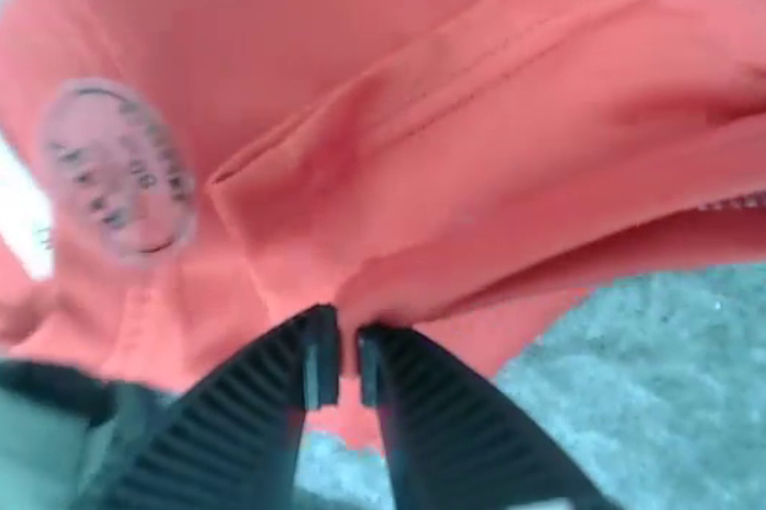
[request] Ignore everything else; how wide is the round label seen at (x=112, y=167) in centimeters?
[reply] around 3.6 centimetres
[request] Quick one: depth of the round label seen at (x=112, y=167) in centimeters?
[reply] around 12.8 centimetres
